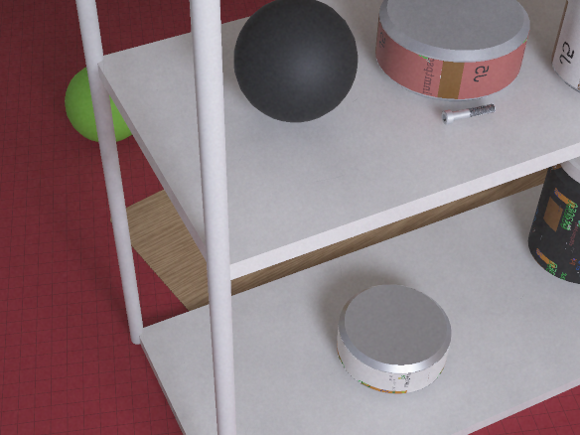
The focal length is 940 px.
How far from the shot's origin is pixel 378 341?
700mm

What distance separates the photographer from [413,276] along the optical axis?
793 mm

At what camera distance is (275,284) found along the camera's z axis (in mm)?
783

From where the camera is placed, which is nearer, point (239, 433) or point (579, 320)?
point (239, 433)

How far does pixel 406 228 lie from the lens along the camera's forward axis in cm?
84.5

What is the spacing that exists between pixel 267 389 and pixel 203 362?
5.6 centimetres

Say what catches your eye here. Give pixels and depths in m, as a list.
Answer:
- can (451, 38): 0.516 m
- bolt (466, 113): 0.517 m
- ball (295, 59): 0.470 m

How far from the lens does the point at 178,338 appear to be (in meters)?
0.742

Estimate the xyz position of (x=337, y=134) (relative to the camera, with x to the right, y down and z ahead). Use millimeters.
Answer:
(26, -45, 512)

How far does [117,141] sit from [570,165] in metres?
0.437

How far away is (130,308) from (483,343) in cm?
27.8

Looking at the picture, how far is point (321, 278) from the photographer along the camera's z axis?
0.789 m

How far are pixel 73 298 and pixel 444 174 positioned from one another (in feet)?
1.320

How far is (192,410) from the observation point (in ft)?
2.279

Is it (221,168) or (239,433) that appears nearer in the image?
(221,168)

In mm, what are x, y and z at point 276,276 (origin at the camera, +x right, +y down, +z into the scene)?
(-12, 51, 802)

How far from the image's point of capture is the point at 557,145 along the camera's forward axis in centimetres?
50.8
